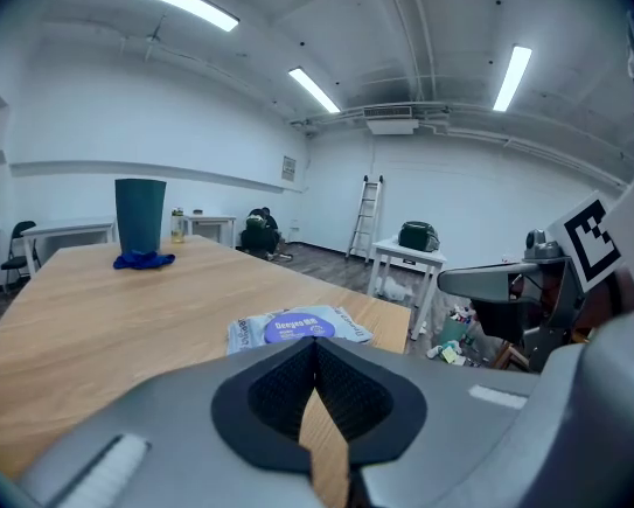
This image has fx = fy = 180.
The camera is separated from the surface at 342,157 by 385.0 centimetres.
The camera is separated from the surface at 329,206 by 414.6 centimetres.
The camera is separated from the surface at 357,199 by 377.6 centimetres.
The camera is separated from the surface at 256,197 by 345.7 centimetres.
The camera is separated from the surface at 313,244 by 449.2 centimetres.
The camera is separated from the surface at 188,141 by 202.1 centimetres.
